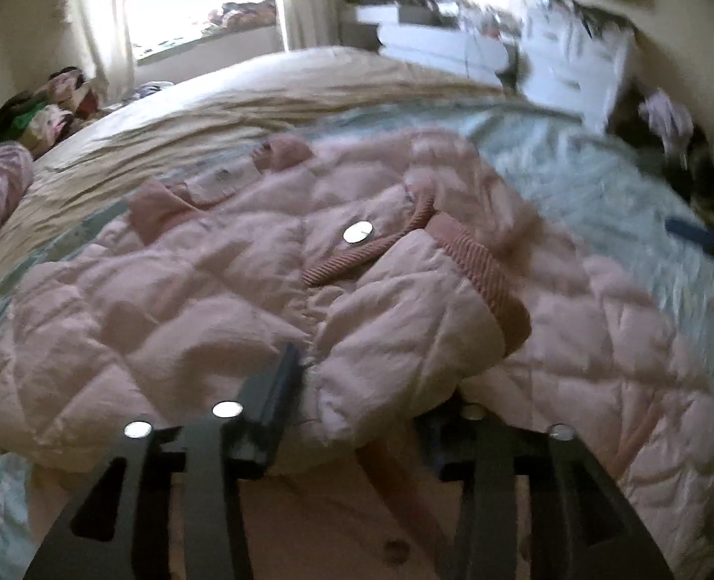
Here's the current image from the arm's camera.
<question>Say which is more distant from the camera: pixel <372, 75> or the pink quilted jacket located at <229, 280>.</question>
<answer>Pixel <372, 75> is further.</answer>
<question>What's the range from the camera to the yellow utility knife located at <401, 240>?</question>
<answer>I don't see the yellow utility knife anywhere in the frame.</answer>
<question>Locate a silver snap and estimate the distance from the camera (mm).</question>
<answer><356, 233>, 200 mm</answer>
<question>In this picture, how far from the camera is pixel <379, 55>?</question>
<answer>Roughly 941 mm.</answer>
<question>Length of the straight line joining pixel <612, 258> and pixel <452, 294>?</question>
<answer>Best guess: 294 mm.</answer>
